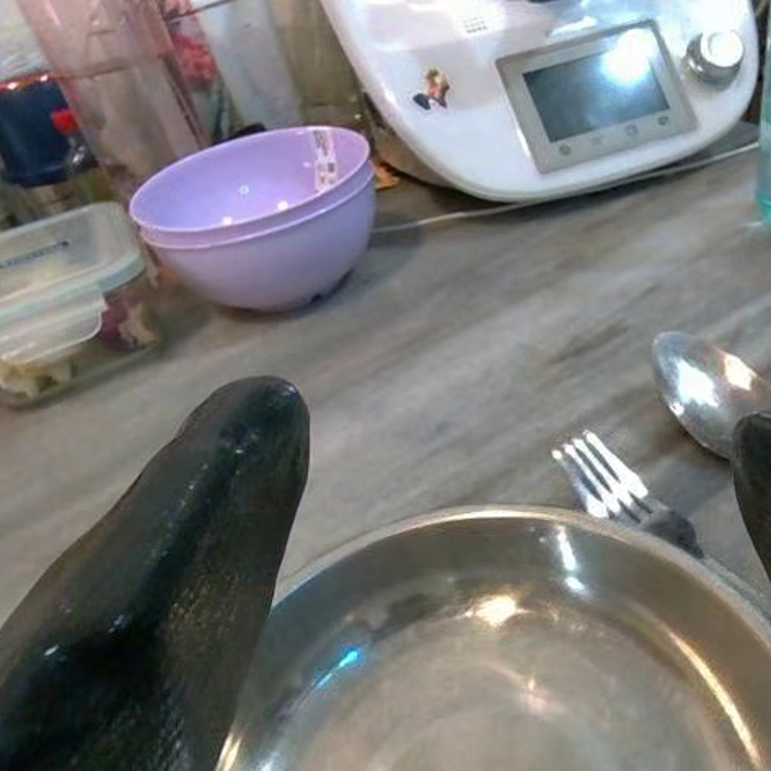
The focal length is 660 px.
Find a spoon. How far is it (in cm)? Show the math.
Pixel: (708, 387)
Edges: (678, 417), (738, 357)
Size in pixels = sqrt((738 - 678)**2 + (417 - 357)**2) = 85 px
True size ~ 3.1 cm
Depth = focal length * true size / size in pixels = 660 * 3.1 / 85 = 24.1 cm
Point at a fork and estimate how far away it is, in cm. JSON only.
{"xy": [610, 489], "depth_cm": 23.6}
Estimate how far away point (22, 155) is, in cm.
49.6
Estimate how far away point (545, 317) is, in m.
0.35
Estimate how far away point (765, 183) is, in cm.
37.5
